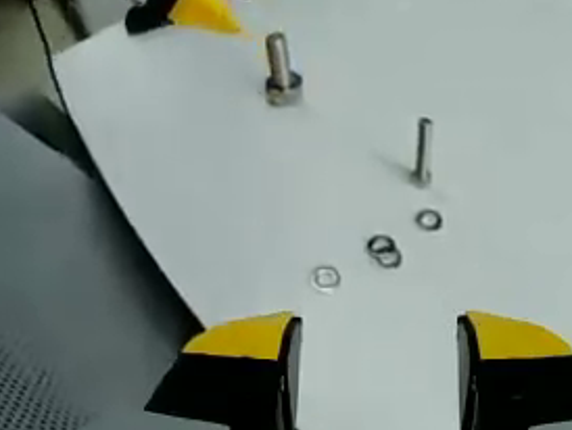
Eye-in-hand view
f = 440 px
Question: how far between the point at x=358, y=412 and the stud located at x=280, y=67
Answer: Around 28.9 cm, point to point.

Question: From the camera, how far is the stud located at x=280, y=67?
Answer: Somewhere near 38.1 cm.

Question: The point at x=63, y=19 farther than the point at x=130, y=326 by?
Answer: by 231.0 cm

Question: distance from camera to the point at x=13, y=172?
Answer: Depth: 29.1 cm.

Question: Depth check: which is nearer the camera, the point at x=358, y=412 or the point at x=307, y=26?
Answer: The point at x=358, y=412 is in front.

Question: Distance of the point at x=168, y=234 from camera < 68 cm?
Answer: yep

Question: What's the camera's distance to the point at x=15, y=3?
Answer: The depth is 311.0 cm.

